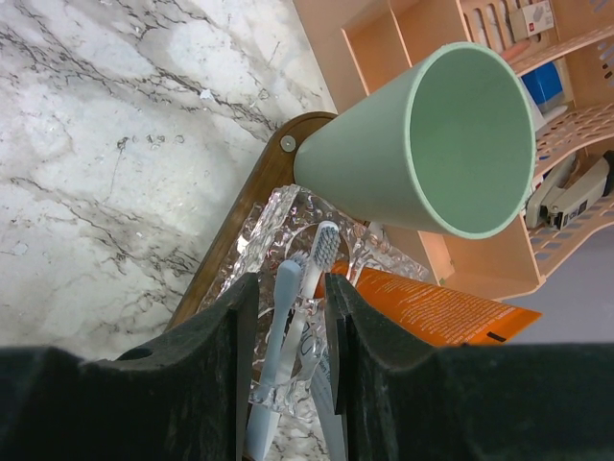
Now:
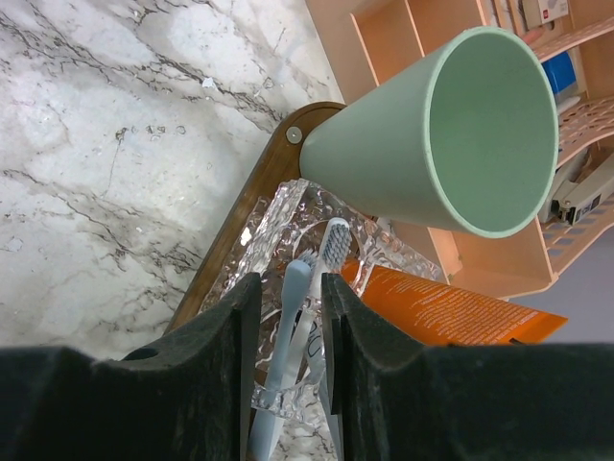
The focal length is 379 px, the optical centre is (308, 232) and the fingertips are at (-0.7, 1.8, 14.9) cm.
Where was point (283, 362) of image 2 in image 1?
[276, 360]
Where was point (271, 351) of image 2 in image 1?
[266, 350]
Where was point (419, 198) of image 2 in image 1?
[403, 202]
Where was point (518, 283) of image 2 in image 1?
[507, 286]
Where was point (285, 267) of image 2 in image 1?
[277, 267]
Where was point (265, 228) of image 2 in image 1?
[259, 231]
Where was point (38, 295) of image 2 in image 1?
[42, 297]
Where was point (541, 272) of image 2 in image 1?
[529, 275]
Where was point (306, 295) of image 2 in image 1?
[297, 294]
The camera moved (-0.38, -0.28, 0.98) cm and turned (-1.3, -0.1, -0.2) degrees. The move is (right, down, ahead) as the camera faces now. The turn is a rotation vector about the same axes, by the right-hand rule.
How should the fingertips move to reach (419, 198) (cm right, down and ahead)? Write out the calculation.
Same point in image 1: (403, 202)
Lens distortion: small
With the camera's turn undone = (403, 202) rotated by (1.3, 0.1, 0.2) degrees = (404, 194)
Disparity in x = 404 - 419 = -15 px
Pixels from centre = 404 - 308 = 96 px
Depth = (focal length * move right - pixels from centre * move ahead) / disparity = (379 * (-0.38) - 96 * 0.98) / (-15) = (-144.02 - 94.08) / (-15) = -238.1 / (-15) = 15.9 cm
Right of the camera = (x - centre x) * depth / focal length = (419 - 308) * 15.9 / 379 = 4.7 cm
Down from the camera = (y - centre y) * depth / focal length = (198 - 232) * 15.9 / 379 = -1.4 cm
Offset = (right, down, depth) - fingertips = (4.7, -1.4, 15.9) - (-0.7, 1.8, 14.9) = (5.4, -3.2, 1.0) cm
Between the fingers? no
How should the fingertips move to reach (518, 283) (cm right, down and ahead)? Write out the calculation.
Same point in image 1: (507, 286)
Lens distortion: small
With the camera's turn undone = (507, 286) rotated by (1.3, 0.1, 0.2) degrees = (507, 278)
Disparity in x = 507 - 518 = -11 px
Pixels from centre = 507 - 308 = 199 px
Depth = (focal length * move right - pixels from centre * move ahead) / disparity = (379 * (-0.38) - 199 * 0.98) / (-11) = (-144.02 - 195.02) / (-11) = -339.04 / (-11) = 30.8 cm
Right of the camera = (x - centre x) * depth / focal length = (518 - 308) * 30.8 / 379 = 17.1 cm
Down from the camera = (y - centre y) * depth / focal length = (283 - 232) * 30.8 / 379 = 4.1 cm
Offset = (right, down, depth) - fingertips = (17.1, 4.1, 30.8) - (-0.7, 1.8, 14.9) = (17.8, 2.3, 15.9) cm
Between the fingers? no
